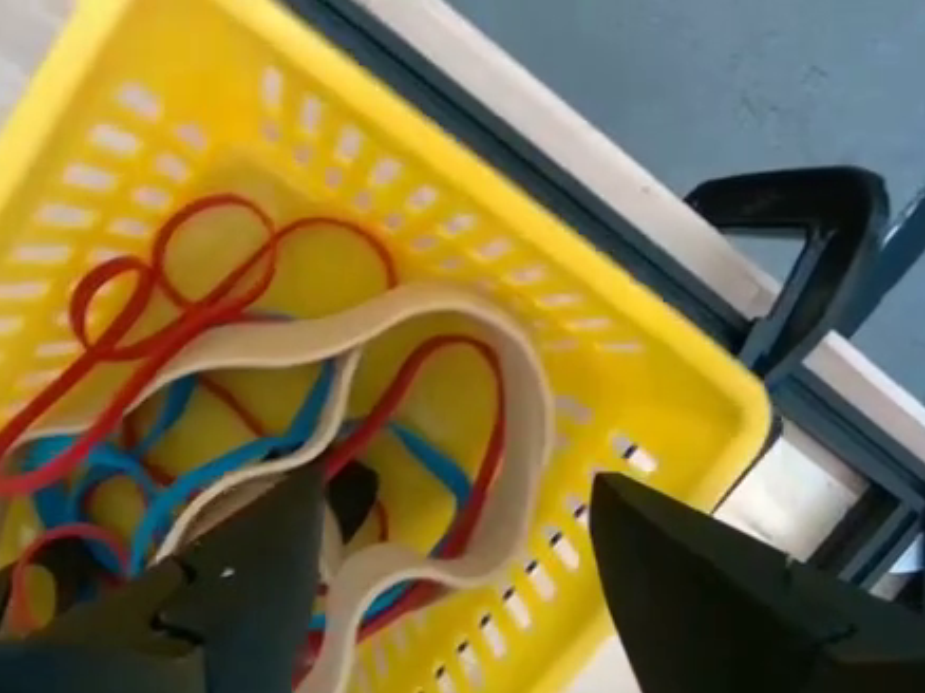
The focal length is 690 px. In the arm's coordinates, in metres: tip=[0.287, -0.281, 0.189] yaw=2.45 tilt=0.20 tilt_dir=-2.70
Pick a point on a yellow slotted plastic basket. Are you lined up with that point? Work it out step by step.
Yellow slotted plastic basket: pixel (450, 691)
Where the gripper would land: (419, 420)
Offset right in the picture ≈ 0.003 m
Offset up in the picture ≈ -0.046 m
Picture right, in the arm's axes = (cos(yaw), sin(yaw)) = (cos(2.45), sin(2.45)) = (-0.770, 0.638)
Picture up, in the arm's axes = (-sin(yaw), cos(yaw)) = (-0.638, -0.770)
Move = offset right · picture right + offset up · picture up = 0.003 · (-0.770, 0.638) + (-0.046) · (-0.638, -0.770) = (0.027, 0.037) m
Target = tip + move = (0.287, -0.281) + (0.027, 0.037) = (0.314, -0.244) m
Length of the move = √(0.027² + 0.037²) = 0.046 m
Lined up (within 0.02 m)? 0.046 ≥ 0.02, so no
